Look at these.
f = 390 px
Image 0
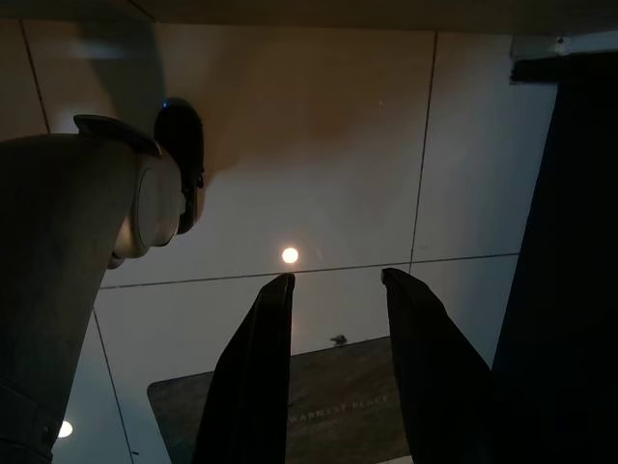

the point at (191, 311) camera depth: 0.646 meters
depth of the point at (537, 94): 0.598 meters
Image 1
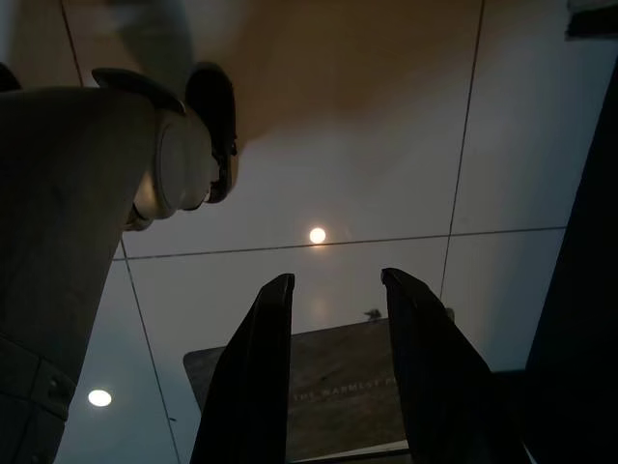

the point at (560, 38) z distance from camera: 0.525 meters
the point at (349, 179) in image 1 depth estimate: 0.593 meters
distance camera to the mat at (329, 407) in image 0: 0.763 meters
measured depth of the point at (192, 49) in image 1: 0.495 meters
